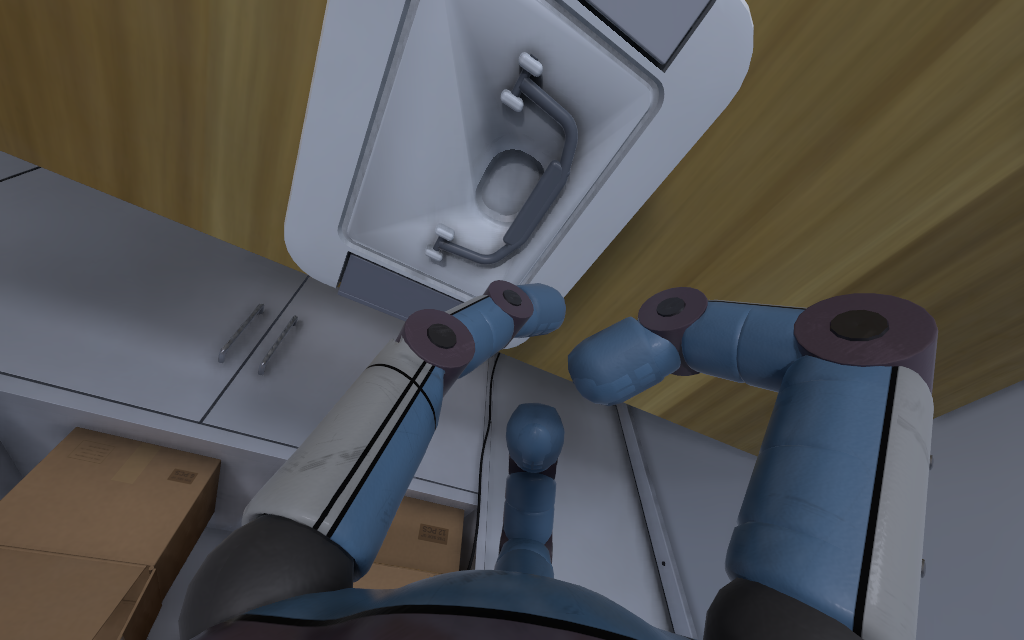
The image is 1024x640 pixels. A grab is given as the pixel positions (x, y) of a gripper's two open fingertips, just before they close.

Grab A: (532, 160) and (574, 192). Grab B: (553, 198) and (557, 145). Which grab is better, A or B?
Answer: A

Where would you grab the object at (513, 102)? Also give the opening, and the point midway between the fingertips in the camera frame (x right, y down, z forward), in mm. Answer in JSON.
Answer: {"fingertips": [[507, 189], [560, 219]], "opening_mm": 35, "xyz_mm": [13, -64, 204]}

